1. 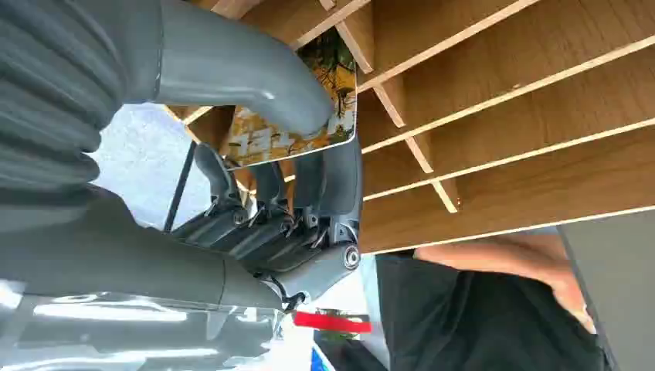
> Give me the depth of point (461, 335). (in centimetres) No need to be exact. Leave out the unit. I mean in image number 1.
62
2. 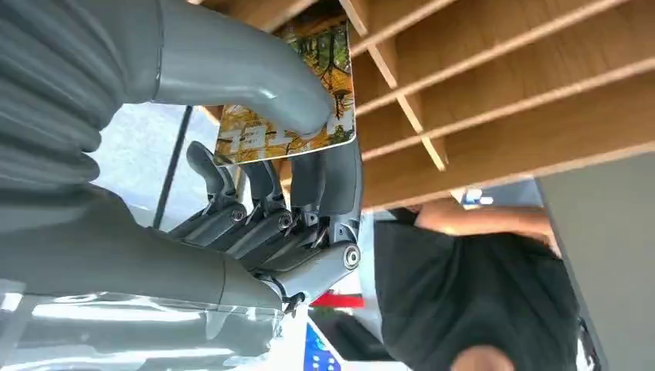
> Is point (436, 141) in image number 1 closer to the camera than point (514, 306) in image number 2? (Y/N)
Y
